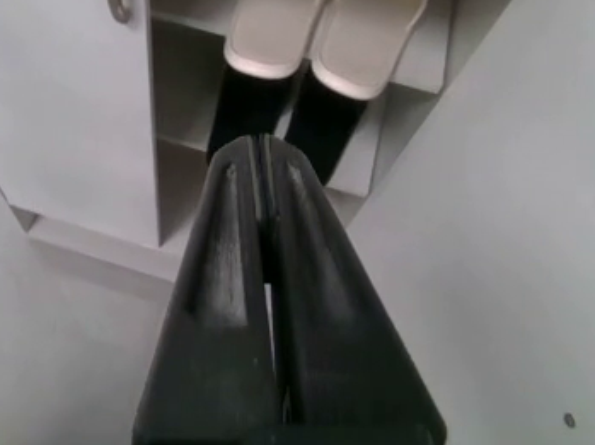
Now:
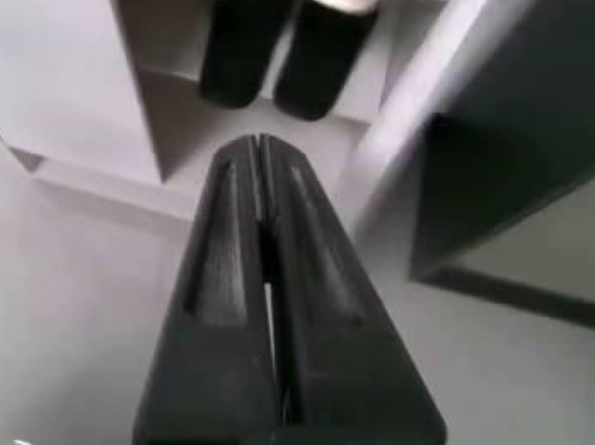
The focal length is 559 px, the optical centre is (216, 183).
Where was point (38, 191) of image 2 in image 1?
[31, 251]
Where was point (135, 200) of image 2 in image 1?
[129, 262]
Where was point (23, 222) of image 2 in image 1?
[13, 280]
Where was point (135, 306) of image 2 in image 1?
[122, 368]
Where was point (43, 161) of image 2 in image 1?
[39, 220]
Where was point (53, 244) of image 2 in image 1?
[43, 303]
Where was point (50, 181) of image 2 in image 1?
[44, 241]
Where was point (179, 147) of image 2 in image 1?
[179, 213]
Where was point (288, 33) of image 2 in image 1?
[287, 113]
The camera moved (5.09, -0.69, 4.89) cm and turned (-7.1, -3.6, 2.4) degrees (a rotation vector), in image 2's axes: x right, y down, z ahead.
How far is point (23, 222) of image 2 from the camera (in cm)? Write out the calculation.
In image 1: (13, 280)
Lens distortion: small
With the camera's turn undone = (13, 280) rotated by (7.1, 3.6, -2.4) degrees = (57, 216)
Parallax in x = 57 - 23 = 34 px
Pixels from centre = 57 - 216 = -159 px
Depth = (focal length · move right - pixels from centre · move ahead) / parallax = (559 · 5.09 - (-159) · 4.89) / 34 = (2845.31 - (-777.51)) / 34 = 3622.82 / 34 = 106.6 cm
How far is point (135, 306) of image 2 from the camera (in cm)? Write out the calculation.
In image 1: (122, 368)
Lens distortion: small
With the camera's turn undone = (122, 368) rotated by (7.1, 3.6, -2.4) degrees = (166, 296)
Parallax in x = 166 - 135 = 31 px
Pixels from centre = 166 - 216 = -50 px
Depth = (focal length · move right - pixels from centre · move ahead) / parallax = (559 · 5.09 - (-50) · 4.89) / 31 = (2845.31 - (-244.5)) / 31 = 3089.81 / 31 = 99.7 cm
